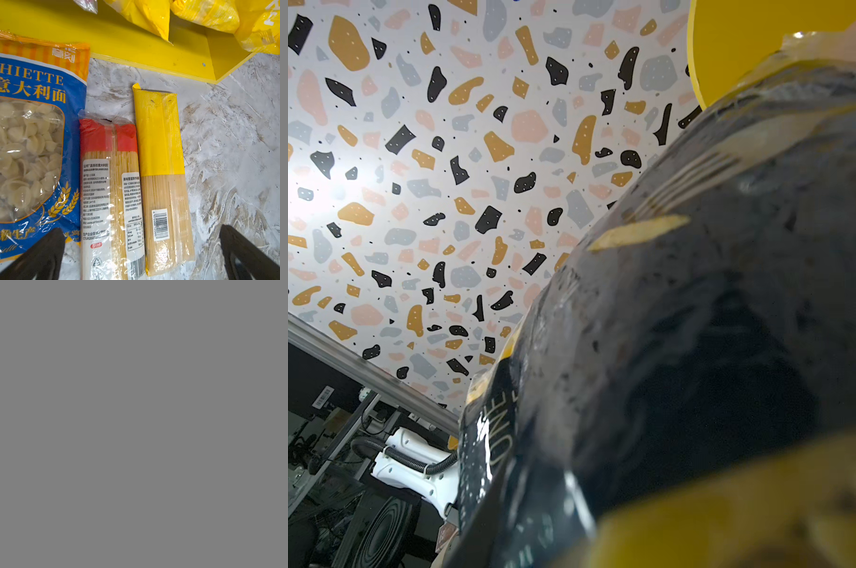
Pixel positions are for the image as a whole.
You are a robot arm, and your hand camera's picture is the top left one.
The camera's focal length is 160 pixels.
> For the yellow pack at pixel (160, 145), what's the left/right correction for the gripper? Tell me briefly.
From here, 1.2 inches right.
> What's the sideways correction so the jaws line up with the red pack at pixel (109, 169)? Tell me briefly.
For the red pack at pixel (109, 169): 1.7 inches left.
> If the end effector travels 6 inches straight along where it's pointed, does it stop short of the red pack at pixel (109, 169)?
No
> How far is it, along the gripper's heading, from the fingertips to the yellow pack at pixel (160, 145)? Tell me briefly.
6.6 inches along the approach axis.
